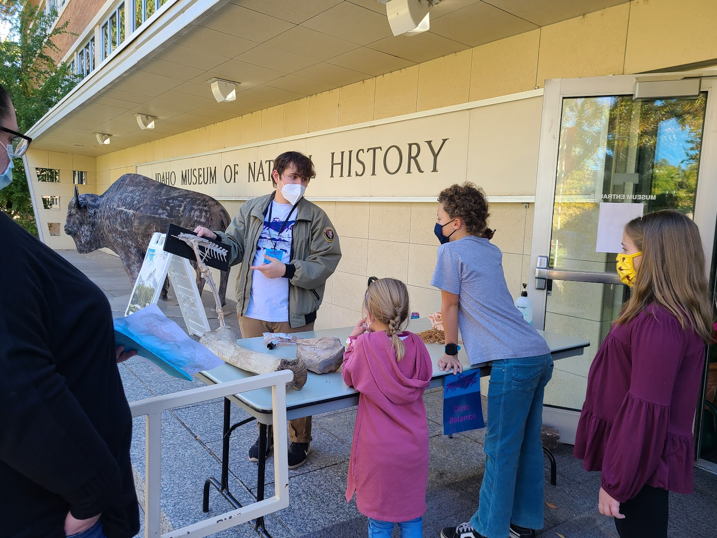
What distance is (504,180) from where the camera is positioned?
410 cm

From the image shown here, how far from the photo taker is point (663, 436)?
156 centimetres

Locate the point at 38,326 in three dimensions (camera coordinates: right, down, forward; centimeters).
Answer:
(-53, 9, 79)

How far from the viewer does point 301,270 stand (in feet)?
9.60

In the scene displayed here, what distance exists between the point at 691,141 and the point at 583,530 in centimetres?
254

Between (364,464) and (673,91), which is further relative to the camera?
(673,91)

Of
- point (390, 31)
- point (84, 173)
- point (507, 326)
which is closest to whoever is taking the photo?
point (507, 326)

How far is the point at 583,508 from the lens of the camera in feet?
9.25

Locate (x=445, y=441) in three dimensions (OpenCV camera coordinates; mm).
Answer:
(654, 1301, 3640)

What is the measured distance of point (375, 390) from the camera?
192 centimetres

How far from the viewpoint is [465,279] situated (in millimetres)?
2255

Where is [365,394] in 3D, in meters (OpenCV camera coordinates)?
(0.03, 0.51, 1.95)

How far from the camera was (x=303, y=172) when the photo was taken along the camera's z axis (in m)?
3.03

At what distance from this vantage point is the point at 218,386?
5.04 ft

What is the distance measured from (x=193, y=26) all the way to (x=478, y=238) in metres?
3.33

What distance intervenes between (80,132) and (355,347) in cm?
1152

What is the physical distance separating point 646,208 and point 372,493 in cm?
279

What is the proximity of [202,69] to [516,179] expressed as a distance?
3756mm

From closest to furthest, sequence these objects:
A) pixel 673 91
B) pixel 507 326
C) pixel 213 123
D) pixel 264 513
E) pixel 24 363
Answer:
pixel 24 363, pixel 264 513, pixel 507 326, pixel 673 91, pixel 213 123

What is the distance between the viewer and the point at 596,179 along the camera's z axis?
3549 mm

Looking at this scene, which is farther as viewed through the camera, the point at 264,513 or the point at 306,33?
the point at 306,33

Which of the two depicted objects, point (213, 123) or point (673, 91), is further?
point (213, 123)

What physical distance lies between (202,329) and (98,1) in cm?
1331
